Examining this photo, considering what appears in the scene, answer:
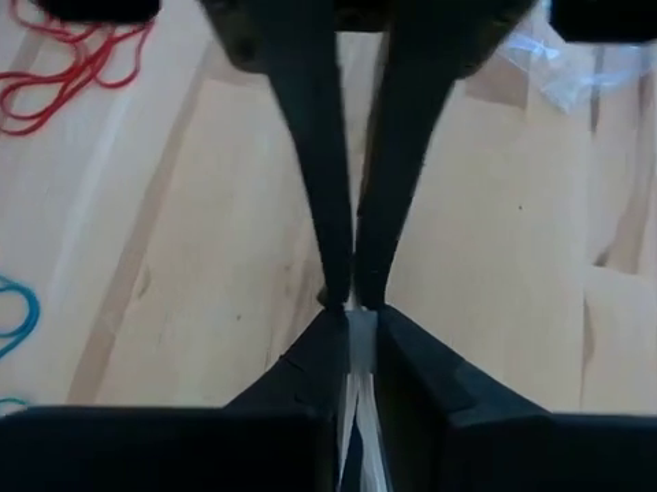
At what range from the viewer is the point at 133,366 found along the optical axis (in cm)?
24.1

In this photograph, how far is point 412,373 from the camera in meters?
0.069

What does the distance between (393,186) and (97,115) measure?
0.865 feet

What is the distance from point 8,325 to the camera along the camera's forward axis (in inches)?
9.62

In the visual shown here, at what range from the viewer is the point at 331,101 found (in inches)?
3.69

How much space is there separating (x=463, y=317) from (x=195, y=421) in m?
0.243

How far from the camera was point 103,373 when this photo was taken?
0.785ft

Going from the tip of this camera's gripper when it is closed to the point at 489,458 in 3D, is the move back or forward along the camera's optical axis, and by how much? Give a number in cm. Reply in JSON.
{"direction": "back", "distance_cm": 6.4}

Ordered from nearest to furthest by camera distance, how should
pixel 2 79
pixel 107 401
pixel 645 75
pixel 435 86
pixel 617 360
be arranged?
pixel 435 86 → pixel 107 401 → pixel 617 360 → pixel 2 79 → pixel 645 75

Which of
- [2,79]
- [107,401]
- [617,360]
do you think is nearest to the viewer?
[107,401]

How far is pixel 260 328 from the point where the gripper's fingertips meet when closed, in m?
0.151

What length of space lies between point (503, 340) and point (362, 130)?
15.7cm

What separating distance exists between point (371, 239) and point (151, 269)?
19.7 cm

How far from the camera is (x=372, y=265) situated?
100 millimetres

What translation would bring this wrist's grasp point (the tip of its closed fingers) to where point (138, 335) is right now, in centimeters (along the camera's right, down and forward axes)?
(-11.4, 3.1, 13.7)

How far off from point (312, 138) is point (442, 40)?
1.29 inches

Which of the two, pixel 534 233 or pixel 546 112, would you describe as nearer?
pixel 534 233

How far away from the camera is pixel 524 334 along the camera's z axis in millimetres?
258

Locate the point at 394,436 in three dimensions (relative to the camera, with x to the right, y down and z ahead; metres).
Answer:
(0.012, 0.034, 0.078)

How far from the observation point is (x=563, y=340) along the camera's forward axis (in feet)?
0.846

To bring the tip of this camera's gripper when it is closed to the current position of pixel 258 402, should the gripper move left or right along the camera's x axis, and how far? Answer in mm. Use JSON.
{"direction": "left", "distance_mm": 17}

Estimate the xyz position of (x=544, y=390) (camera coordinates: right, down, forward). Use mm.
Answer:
(120, 81, 249)

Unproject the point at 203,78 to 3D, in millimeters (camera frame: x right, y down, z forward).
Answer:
(-86, -114, 300)

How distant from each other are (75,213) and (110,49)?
0.123 m

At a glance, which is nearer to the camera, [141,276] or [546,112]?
[141,276]

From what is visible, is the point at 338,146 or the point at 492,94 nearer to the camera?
the point at 338,146

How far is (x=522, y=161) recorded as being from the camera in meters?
0.292
